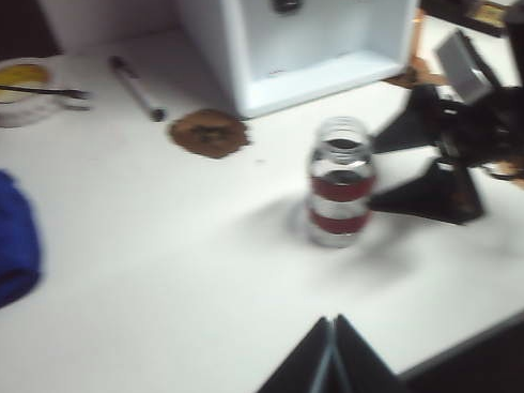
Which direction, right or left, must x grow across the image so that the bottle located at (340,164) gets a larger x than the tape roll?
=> right
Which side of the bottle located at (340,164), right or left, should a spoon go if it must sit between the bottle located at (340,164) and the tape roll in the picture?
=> left
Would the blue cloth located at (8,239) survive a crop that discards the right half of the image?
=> yes
